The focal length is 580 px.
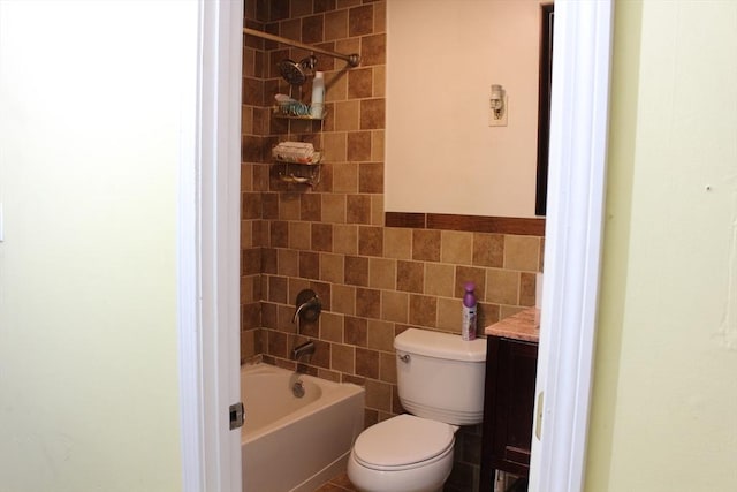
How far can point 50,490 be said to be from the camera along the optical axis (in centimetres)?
159

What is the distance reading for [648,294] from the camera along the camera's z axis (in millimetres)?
744

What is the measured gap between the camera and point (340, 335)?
2924 mm

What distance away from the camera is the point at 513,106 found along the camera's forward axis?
7.69ft

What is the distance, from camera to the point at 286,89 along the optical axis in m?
3.02

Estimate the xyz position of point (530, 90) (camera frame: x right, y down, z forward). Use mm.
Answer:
(638, -613, 2297)

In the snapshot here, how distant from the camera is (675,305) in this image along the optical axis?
0.73 metres

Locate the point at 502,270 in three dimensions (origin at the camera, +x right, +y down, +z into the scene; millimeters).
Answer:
(558, 100, 2422)

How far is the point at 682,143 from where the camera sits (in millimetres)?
710

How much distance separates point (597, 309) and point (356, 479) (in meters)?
1.60

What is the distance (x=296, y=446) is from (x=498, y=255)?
1.21 meters

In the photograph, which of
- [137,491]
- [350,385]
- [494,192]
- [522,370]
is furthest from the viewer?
[350,385]

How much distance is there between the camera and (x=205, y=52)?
1.10m

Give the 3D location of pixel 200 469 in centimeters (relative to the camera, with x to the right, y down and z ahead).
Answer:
(-34, 45, 118)

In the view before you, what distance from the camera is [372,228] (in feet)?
9.04

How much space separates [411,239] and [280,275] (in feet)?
2.77

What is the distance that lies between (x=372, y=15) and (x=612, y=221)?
2165 mm

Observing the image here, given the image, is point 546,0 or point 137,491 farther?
point 546,0

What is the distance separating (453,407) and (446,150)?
1.08 metres

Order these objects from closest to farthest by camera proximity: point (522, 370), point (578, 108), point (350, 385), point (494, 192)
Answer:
point (578, 108)
point (522, 370)
point (494, 192)
point (350, 385)

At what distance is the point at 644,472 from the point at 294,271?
2.42 metres

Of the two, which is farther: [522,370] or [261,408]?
[261,408]
